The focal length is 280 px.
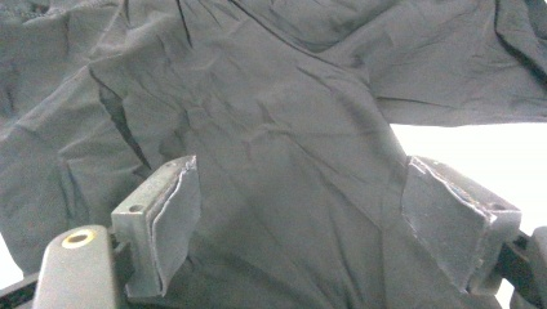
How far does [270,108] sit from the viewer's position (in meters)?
0.190

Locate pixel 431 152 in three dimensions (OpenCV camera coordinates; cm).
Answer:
(11.3, -0.2, 19.9)

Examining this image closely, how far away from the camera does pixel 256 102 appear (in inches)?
7.50

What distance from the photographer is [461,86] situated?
0.235 metres

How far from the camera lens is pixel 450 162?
0.649 feet

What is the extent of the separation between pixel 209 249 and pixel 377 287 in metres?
0.089

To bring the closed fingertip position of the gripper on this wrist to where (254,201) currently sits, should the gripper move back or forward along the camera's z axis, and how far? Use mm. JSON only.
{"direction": "forward", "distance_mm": 43}

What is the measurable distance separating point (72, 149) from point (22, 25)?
0.112 meters

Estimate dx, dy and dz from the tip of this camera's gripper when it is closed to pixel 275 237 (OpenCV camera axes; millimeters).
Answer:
(-9, 36, 35)

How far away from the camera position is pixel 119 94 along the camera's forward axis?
0.176 m

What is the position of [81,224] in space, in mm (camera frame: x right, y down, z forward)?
(-94, 34, 136)

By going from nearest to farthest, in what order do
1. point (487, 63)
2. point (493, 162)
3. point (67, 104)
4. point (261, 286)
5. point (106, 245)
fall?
point (106, 245)
point (261, 286)
point (67, 104)
point (493, 162)
point (487, 63)

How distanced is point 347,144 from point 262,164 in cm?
6.0

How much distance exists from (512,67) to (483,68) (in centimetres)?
2.7

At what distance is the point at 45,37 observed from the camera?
0.189m

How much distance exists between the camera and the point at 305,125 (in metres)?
0.188

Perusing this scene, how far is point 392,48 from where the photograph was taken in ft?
0.798

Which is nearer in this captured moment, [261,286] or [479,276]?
[479,276]

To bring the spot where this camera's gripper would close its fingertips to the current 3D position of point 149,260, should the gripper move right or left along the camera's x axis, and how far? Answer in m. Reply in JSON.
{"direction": "left", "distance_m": 0.040}

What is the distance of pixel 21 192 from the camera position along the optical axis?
13.9 centimetres

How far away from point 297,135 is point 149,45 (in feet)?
0.411

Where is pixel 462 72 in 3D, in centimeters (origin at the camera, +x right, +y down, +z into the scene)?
(16.5, -7.2, 24.3)

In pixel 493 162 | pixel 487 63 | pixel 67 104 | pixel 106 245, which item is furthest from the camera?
pixel 487 63

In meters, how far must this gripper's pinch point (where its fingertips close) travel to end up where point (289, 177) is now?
0.054

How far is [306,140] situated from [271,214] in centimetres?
5.5

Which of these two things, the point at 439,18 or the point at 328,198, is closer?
the point at 328,198

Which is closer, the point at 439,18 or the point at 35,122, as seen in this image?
the point at 35,122
